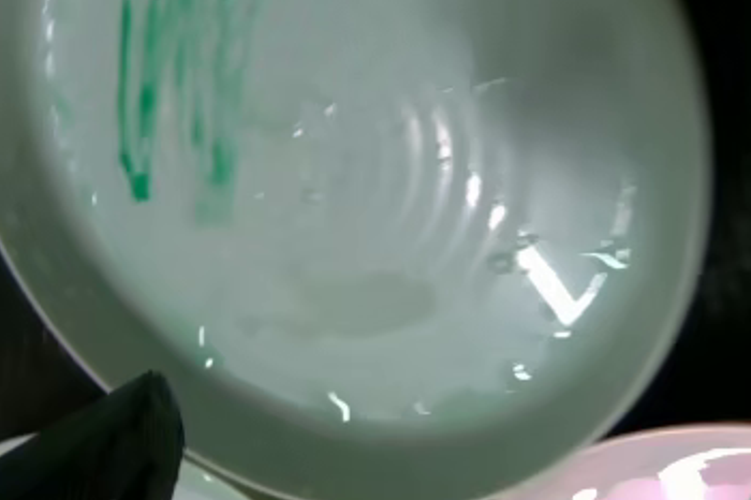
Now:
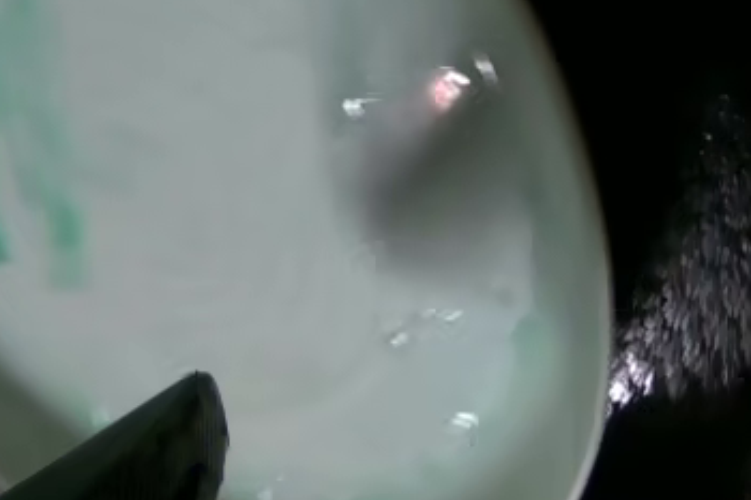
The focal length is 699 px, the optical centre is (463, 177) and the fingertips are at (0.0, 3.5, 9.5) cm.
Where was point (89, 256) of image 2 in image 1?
[230, 196]
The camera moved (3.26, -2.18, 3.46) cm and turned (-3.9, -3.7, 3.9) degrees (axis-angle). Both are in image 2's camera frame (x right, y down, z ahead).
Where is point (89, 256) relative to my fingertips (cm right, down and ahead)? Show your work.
In image 1: (230, 196)
Lens distortion: small
With the camera's turn undone = (230, 196) rotated by (3.9, 3.7, -3.9) degrees = (279, 163)
Disparity in x = 279 - 89 = 190 px
Pixels from centre = 279 - 463 = -184 px
Depth = (focal length * move right - pixels from centre * move ahead) / disparity = (699 * 3.26 - (-184) * 3.46) / 190 = (2278.74 - (-636.64)) / 190 = 2915.38 / 190 = 15.3 cm
Right of the camera = (x - centre x) * depth / focal length = (89 - 463) * 15.3 / 699 = -8.2 cm
Down from the camera = (y - centre y) * depth / focal length = (256 - 177) * 15.3 / 699 = 1.7 cm
Offset = (right, down, depth) - fingertips = (-8.2, 1.7, 15.3) - (0.0, 3.5, 9.5) = (-8.2, -1.8, 5.8) cm
Between the fingers? no
